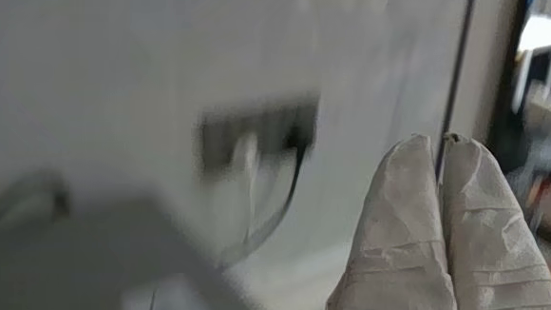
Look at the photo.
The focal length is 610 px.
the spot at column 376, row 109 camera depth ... 34.1 in
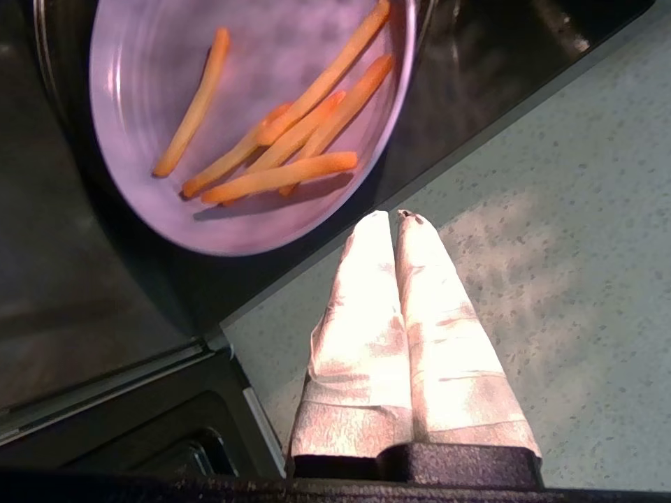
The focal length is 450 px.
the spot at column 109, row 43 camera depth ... 10.5 in
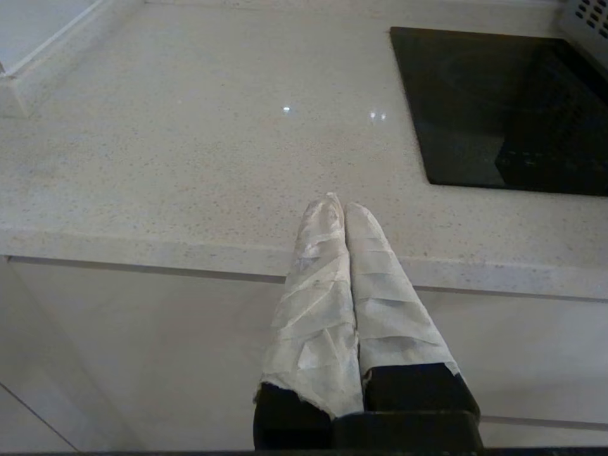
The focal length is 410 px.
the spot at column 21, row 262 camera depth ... 16.2 in
